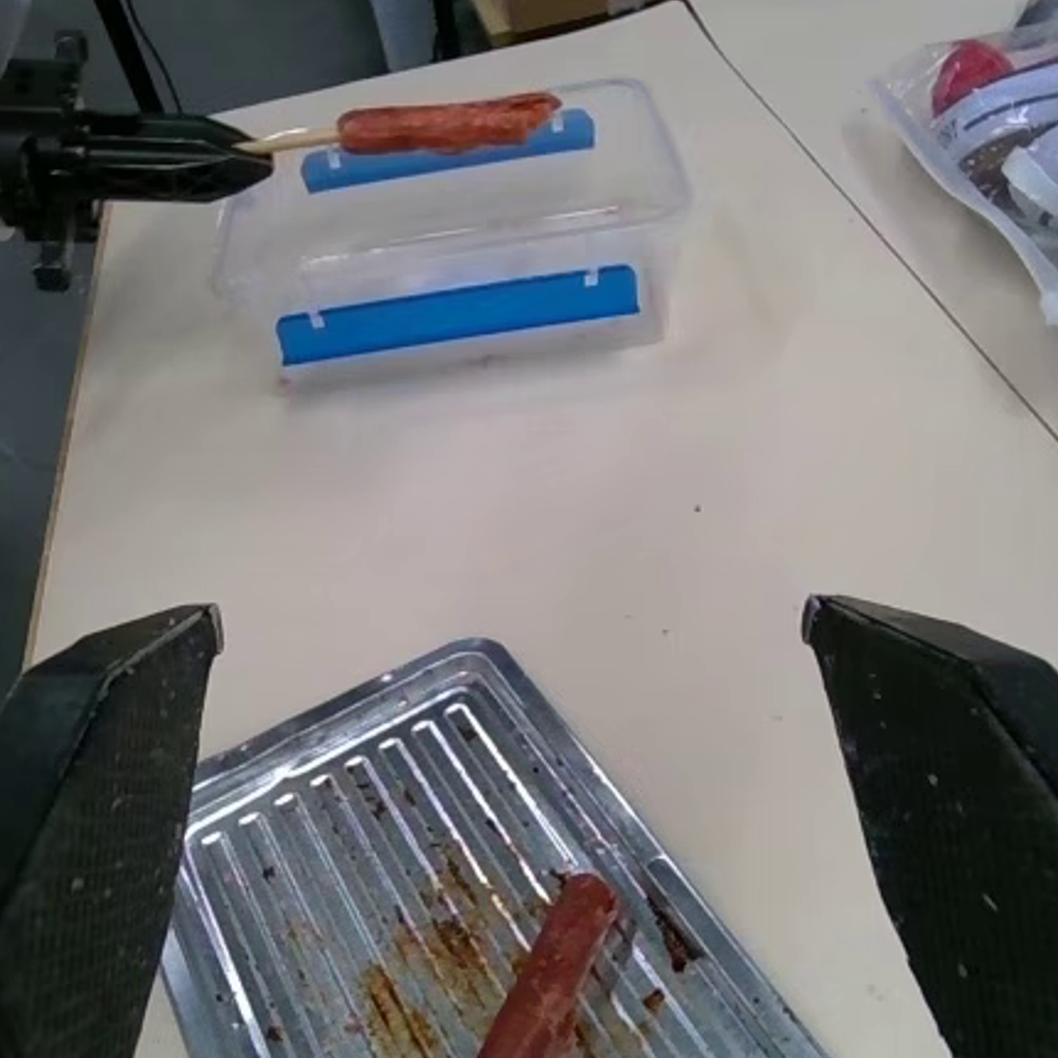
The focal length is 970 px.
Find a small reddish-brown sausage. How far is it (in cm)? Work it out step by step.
Pixel: (527, 1042)
Edges: (505, 1002), (571, 1036)
Apparent size = √((571 − 505)² + (1036 − 1002)²) = 74 px
Physical size ≈ 1.8 cm
Depth = focal length × physical size ÷ apparent size = 970 × 1.8 ÷ 74 = 23.6 cm
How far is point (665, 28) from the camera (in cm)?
62.8
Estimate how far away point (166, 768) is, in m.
0.086
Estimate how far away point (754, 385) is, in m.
0.406
